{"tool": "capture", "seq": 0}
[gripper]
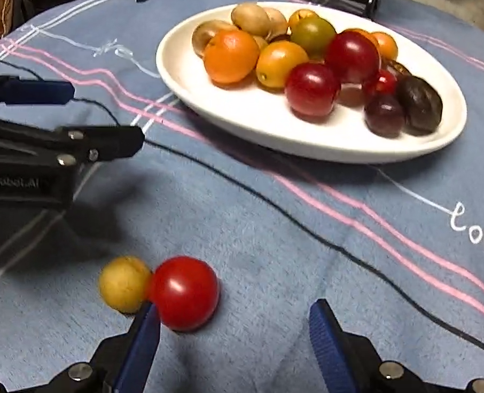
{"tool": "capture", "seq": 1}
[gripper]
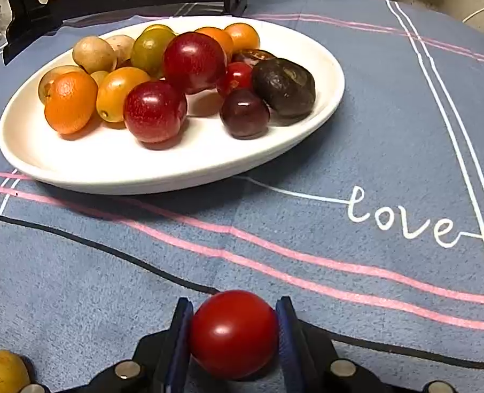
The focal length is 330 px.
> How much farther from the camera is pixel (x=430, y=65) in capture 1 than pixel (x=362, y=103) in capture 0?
3.8 centimeters.
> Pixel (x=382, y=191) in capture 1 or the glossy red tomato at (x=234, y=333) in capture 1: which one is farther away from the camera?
Pixel (x=382, y=191) in capture 1.
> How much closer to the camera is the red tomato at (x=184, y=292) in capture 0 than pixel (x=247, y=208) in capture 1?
4.4 centimeters.
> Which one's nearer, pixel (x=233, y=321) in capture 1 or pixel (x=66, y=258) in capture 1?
Pixel (x=233, y=321) in capture 1.
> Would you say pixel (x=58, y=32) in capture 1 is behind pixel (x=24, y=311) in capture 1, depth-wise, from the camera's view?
Yep.
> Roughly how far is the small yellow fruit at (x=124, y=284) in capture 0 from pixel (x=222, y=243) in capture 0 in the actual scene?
About 5.7 centimeters.
